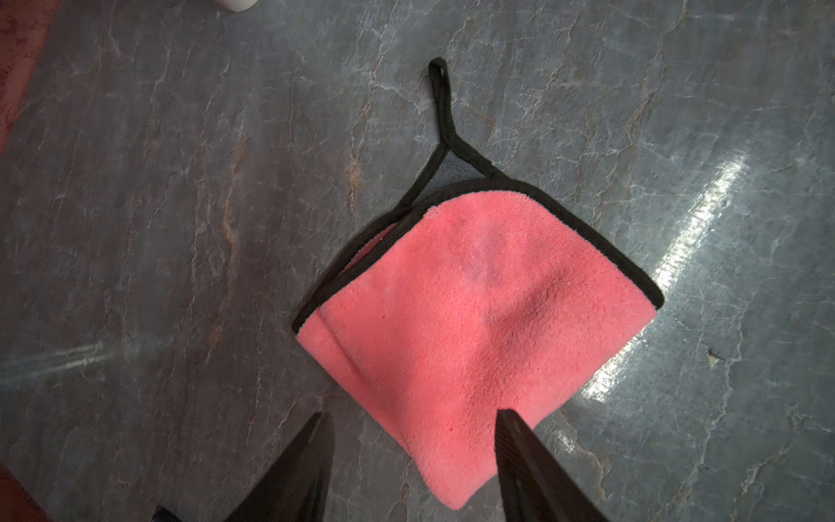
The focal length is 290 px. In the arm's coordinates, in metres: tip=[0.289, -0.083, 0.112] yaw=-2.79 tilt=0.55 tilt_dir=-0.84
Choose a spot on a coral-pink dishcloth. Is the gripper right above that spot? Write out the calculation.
Coral-pink dishcloth: pixel (475, 325)
Where the gripper would land: (445, 352)
Gap right in the image ~ 0.018 m
Gap up in the image ~ 0.015 m
Image right, in the arm's axes = (cos(yaw), sin(yaw)) = (cos(-2.79), sin(-2.79)) = (-0.939, -0.344)
Image up, in the arm's axes = (-sin(yaw), cos(yaw)) = (0.344, -0.939)
Move = gap right * image right + gap up * image up = 0.018 * (-0.939, -0.344) + 0.015 * (0.344, -0.939) = (-0.012, -0.020) m
New position = tip + move = (0.289, -0.083) + (-0.012, -0.020) = (0.277, -0.103) m
Length of the move = sqrt((-0.012)**2 + (-0.020)**2) = 0.023 m
Lined up (within 0.02 m)? 0.023 >= 0.02, so no
